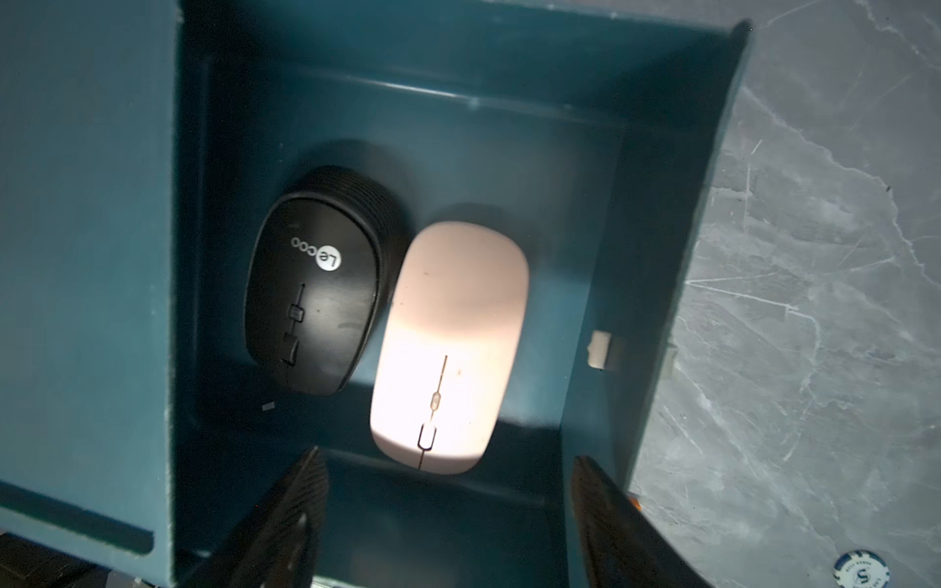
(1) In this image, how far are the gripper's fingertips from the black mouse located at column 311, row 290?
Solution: approx 3.5 in
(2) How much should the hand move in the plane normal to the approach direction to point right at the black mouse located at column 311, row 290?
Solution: left by 2.5 in, up by 1.0 in
